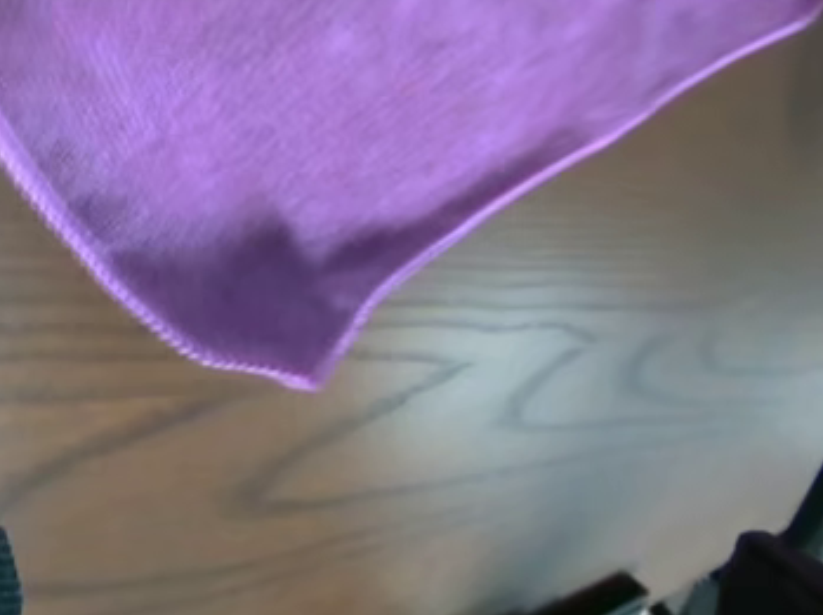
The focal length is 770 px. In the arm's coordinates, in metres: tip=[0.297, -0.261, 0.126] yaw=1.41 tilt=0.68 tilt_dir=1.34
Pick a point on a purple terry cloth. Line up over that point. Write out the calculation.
Purple terry cloth: pixel (277, 62)
Spot straight below the gripper: (18, 229)
Error right in the image ≈ 0.072 m
Error up in the image ≈ 0.031 m
Image right, in the arm's axes = (cos(yaw), sin(yaw)) = (cos(1.41), sin(1.41)) = (0.160, 0.987)
Image up, in the arm's axes = (-sin(yaw), cos(yaw)) = (-0.987, 0.160)
Move = error right × image right + error up × image up = 0.072 × (0.160, 0.987) + 0.031 × (-0.987, 0.160) = (-0.019, 0.076) m
New position = tip + move = (0.297, -0.261) + (-0.019, 0.076) = (0.278, -0.185) m
Length of the move = √((-0.019)² + 0.076²) = 0.078 m
Lined up to begin with (within 0.02 m)? 0.078 ≥ 0.02, so no
